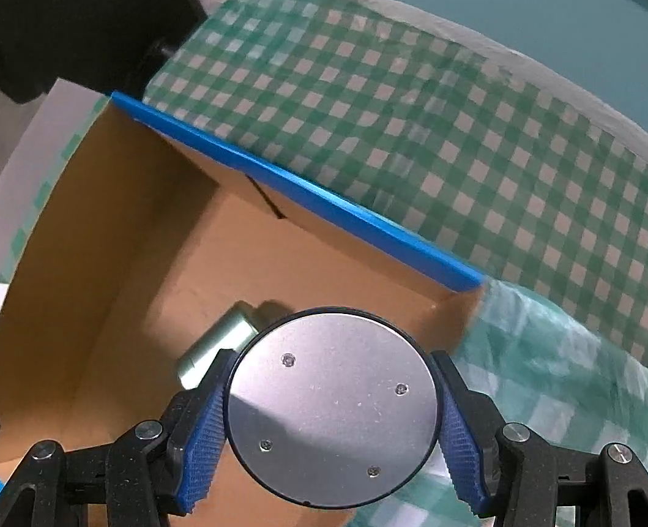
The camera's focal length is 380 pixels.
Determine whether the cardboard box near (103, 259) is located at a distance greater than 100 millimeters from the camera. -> Yes.
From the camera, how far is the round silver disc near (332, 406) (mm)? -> 99 millimeters.
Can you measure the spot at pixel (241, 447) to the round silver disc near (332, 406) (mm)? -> 29 millimeters.
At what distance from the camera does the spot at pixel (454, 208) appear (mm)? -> 589 millimeters.
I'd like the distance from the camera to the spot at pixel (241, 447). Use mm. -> 97 millimeters.
